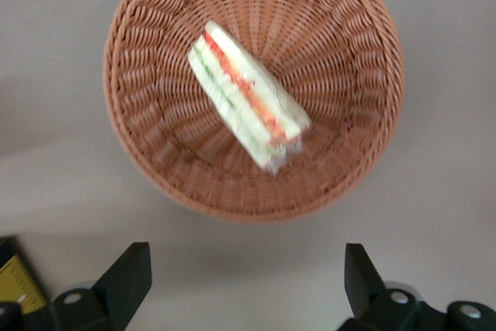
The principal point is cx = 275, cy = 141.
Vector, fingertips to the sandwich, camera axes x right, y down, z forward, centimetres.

(-1.1, -9.2, 12.0)

